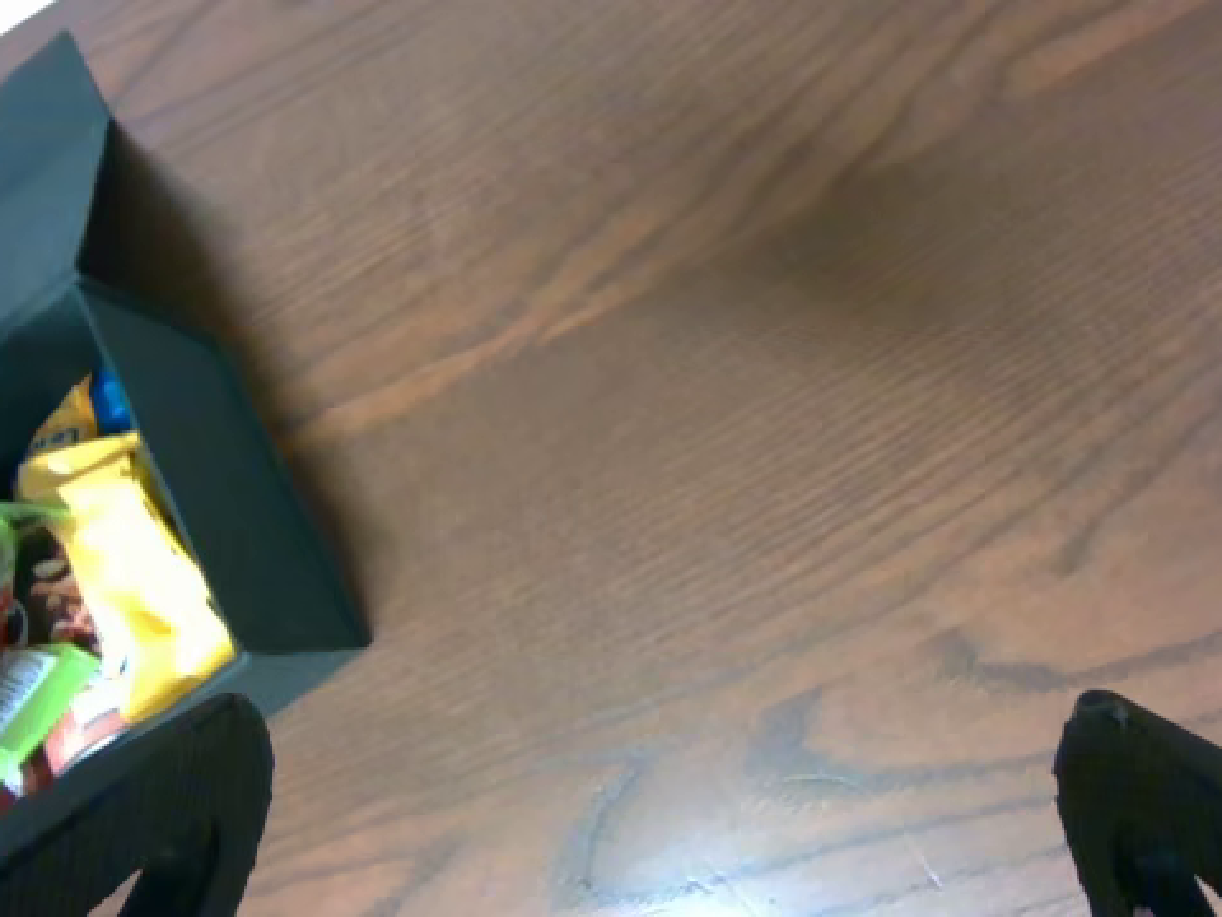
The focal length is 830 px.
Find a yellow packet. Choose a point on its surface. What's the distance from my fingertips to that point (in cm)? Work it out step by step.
Where the fingertips would meet: pixel (650, 758), depth ≈ 9.5 cm
Yellow packet: pixel (164, 638), depth ≈ 30.7 cm
Forward = object depth − fingertip depth = 30.7 − 9.5 = 21.2 cm
Right of the fingertips ≈ -18.2 cm
Down from the fingertips ≈ 3.4 cm
Straight-line distance = √(forward² + right² + down²) = √(21.2² + (-18.2)² + 3.4²) = 28.1 cm
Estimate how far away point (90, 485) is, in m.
0.32
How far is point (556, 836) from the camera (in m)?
0.33
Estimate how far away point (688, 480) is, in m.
0.34
